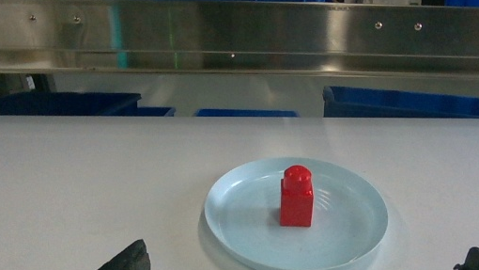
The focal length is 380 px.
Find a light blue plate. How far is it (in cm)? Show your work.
Pixel: (246, 229)
Endpoints: (205, 218), (388, 218)
Span in the image = 388 - 205 = 183 px
Actual span ~ 17.6 cm
Distance = focal length * actual span / span in the image = 380 * 17.6 / 183 = 36.5 cm
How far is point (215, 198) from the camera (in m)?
0.390
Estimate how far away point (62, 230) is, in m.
0.365
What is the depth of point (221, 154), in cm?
49.8
